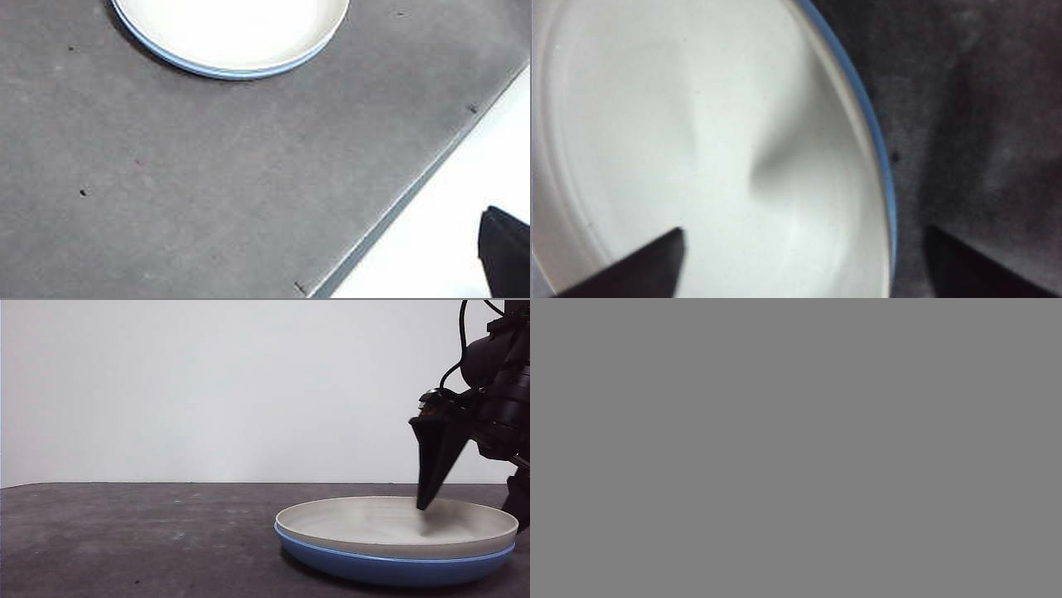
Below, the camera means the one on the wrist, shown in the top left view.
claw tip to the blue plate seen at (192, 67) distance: 389 millimeters.
